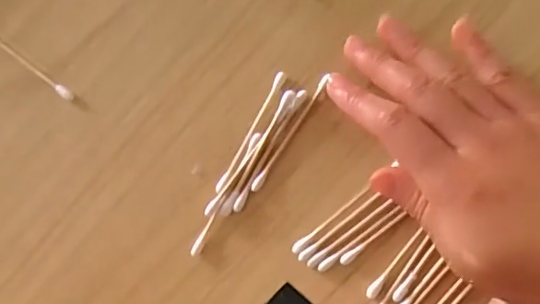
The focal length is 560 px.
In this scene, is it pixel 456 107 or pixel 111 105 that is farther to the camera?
pixel 111 105

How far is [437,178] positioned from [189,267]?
13.7 cm

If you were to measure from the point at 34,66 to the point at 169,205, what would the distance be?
0.115 meters

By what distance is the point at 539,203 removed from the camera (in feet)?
0.715

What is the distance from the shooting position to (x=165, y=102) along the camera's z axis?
0.313 meters

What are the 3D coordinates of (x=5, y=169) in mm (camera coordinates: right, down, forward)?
(-148, 10, 326)

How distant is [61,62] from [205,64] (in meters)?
0.084

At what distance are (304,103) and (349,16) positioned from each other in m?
0.051

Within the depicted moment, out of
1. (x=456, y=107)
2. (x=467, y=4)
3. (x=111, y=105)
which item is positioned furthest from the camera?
(x=111, y=105)

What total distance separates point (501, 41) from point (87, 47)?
0.224 meters

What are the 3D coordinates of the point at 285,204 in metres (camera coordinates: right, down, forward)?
(0.008, 0.027, 0.291)

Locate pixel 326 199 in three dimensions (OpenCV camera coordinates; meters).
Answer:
(0.029, 0.025, 0.286)

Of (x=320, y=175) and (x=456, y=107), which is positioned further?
(x=320, y=175)

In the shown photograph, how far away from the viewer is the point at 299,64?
0.300m

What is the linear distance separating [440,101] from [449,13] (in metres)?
0.060

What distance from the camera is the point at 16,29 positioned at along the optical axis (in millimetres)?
338

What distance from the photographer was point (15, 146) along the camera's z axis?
0.329 meters

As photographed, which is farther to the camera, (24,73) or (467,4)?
(24,73)

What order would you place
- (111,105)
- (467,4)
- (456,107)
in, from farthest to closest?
(111,105) → (467,4) → (456,107)

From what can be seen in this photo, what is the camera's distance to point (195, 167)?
30.2 centimetres

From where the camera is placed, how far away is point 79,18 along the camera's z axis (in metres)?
0.332

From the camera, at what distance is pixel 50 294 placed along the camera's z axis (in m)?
0.310

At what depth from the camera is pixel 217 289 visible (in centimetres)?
29.0
